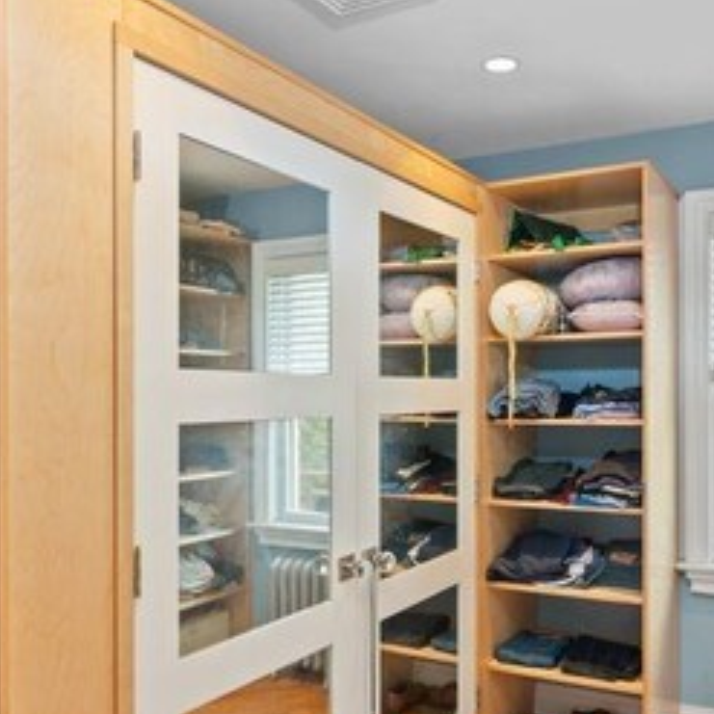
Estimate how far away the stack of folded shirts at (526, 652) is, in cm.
298.2
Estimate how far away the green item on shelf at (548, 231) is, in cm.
301.8
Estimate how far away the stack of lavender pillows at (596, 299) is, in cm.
286.3
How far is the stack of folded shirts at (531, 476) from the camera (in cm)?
303.1
